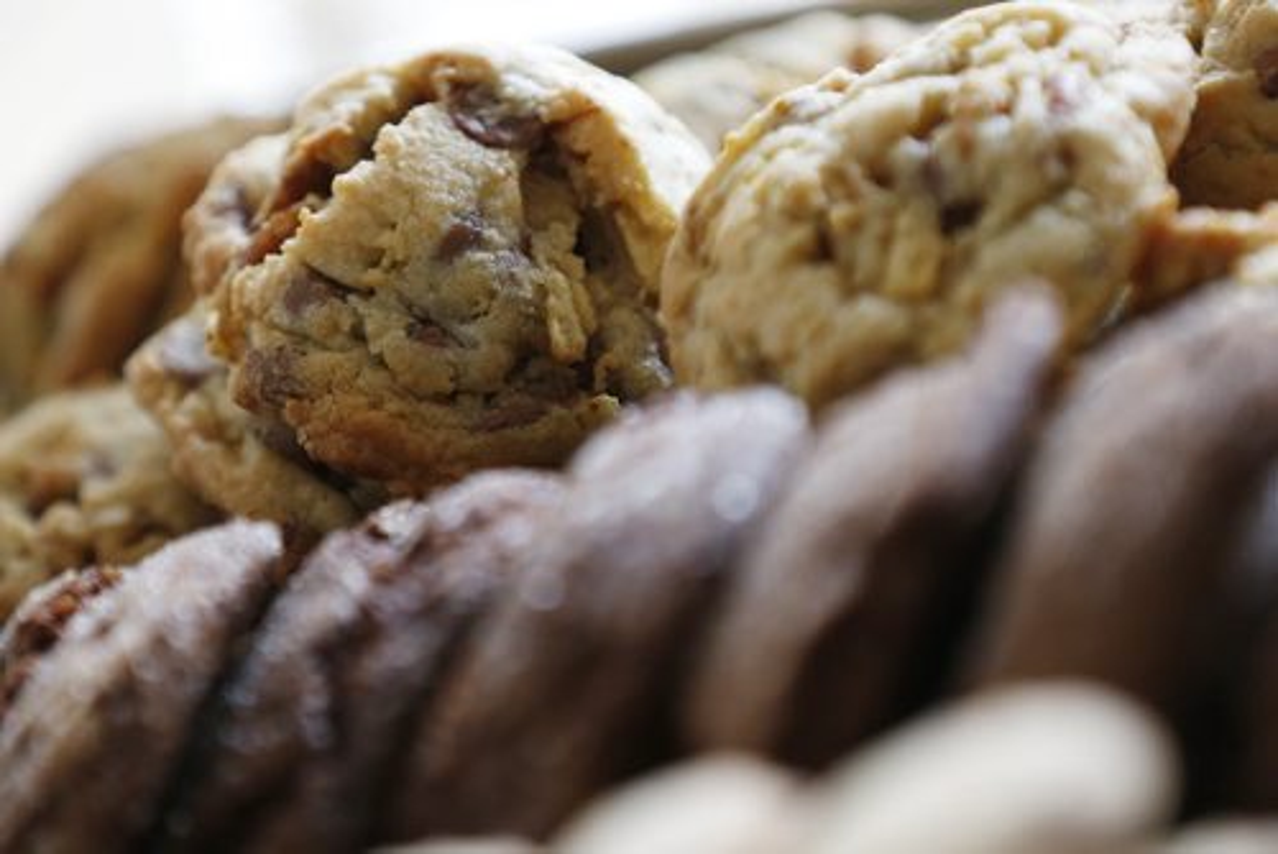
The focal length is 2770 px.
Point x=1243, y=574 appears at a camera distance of 0.27 metres.
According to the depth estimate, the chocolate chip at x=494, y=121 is 0.39 metres from the camera.
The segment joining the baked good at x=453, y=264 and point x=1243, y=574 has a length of 0.14 metres.
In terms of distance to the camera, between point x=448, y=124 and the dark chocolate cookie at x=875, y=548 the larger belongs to point x=448, y=124.
